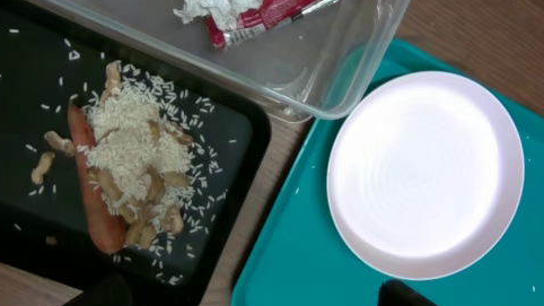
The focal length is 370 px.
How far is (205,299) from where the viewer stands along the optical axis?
0.330m

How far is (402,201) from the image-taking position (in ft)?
1.135

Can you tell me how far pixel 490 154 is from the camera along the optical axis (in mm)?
351

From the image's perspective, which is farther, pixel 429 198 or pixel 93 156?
pixel 429 198

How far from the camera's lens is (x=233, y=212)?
31.4cm

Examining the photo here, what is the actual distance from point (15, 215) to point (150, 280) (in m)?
0.126

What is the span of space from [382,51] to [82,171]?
0.775 ft

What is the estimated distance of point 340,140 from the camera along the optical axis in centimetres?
32.5

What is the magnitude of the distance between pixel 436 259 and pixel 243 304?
0.186 metres

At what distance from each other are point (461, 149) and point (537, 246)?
138mm

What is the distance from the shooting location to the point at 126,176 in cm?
28.2

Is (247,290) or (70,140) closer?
(70,140)

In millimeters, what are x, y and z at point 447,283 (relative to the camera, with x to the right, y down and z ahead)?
(174, 130, 364)

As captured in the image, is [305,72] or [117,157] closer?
[117,157]

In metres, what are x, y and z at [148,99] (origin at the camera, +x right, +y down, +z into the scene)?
(-0.104, -0.044, 0.305)

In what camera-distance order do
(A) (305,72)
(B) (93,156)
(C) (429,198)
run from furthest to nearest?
(C) (429,198), (A) (305,72), (B) (93,156)

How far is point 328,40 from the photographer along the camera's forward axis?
322 millimetres

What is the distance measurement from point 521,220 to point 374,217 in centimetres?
15.8

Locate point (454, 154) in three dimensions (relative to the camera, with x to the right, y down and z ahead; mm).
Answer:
(170, 1, 349)

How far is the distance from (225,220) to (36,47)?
210 mm

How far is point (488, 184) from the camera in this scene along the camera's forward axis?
0.354m

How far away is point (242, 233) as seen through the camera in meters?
0.330

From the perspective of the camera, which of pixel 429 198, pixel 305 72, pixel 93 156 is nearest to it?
pixel 93 156
